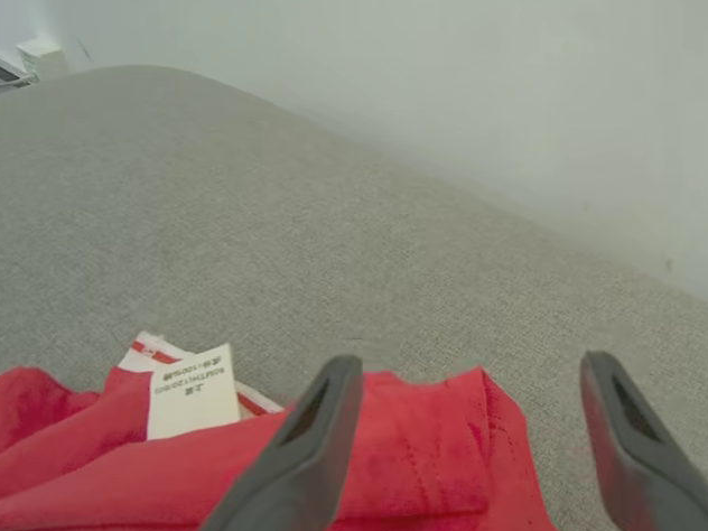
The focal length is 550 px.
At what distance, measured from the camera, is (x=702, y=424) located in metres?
0.195

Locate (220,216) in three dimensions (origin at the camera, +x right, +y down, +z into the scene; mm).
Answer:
(-72, -26, 341)

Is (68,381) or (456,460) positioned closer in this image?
(456,460)

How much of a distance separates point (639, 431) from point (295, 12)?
65.3cm

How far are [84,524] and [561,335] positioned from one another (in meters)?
0.193

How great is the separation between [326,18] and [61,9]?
628 millimetres

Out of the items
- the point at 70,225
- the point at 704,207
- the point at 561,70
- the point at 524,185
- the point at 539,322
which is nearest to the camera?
the point at 539,322

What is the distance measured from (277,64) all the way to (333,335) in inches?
21.20

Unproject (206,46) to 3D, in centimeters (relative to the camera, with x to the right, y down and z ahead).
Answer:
(-17.9, -27.5, 80.8)

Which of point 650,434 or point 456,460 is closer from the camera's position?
point 650,434

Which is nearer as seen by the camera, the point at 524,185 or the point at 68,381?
the point at 68,381

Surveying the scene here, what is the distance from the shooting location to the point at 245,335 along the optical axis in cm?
26.0

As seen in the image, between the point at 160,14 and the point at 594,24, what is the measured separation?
619 millimetres

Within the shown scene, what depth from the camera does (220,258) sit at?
0.310 meters

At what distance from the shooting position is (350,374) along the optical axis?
101 millimetres

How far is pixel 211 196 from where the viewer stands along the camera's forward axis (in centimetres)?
36.1

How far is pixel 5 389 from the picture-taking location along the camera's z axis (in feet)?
0.719

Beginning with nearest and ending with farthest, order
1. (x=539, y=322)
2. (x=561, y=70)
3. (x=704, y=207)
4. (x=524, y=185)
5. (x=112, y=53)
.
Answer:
(x=539, y=322)
(x=704, y=207)
(x=561, y=70)
(x=524, y=185)
(x=112, y=53)

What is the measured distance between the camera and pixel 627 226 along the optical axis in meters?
0.463

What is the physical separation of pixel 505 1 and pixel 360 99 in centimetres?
21.4

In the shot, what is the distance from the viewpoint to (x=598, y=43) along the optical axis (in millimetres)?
421

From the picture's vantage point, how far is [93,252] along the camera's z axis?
0.324m

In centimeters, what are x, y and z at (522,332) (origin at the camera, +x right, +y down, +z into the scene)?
(7.7, 3.0, 24.6)
